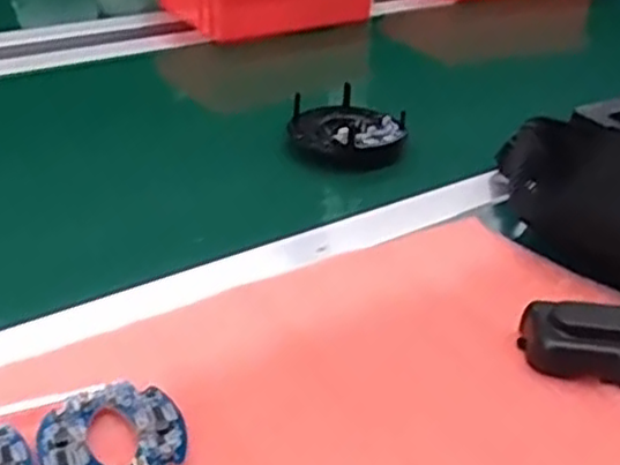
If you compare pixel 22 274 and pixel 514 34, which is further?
pixel 514 34

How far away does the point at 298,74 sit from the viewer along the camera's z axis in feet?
3.752

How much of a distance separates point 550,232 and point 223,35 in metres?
0.503

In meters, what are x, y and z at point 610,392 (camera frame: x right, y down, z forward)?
(0.164, 0.088, 0.438)

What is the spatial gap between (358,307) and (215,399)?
10.7cm

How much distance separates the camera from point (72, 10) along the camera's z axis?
128.6cm

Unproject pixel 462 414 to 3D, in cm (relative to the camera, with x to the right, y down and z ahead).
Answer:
(7.8, 9.3, 41.1)

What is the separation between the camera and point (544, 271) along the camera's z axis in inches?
21.41

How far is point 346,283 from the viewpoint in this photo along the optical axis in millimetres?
488

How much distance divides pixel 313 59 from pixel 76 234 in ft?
1.503

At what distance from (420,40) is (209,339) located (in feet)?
3.161

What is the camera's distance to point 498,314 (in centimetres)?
48.9

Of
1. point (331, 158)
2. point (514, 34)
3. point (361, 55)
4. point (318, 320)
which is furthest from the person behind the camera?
point (514, 34)

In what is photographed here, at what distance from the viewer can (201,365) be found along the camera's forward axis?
0.427 metres

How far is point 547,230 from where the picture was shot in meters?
0.564

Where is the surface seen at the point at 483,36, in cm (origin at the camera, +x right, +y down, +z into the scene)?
(27.7, -31.4, 127.7)

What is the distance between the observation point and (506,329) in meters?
0.478

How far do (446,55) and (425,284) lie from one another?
893 millimetres

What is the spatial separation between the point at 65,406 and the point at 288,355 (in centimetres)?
11.6

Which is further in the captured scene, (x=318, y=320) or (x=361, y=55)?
(x=361, y=55)

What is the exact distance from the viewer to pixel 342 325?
1.497 feet

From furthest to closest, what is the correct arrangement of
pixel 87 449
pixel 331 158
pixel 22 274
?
pixel 22 274
pixel 331 158
pixel 87 449

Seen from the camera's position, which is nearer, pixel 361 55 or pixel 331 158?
pixel 331 158
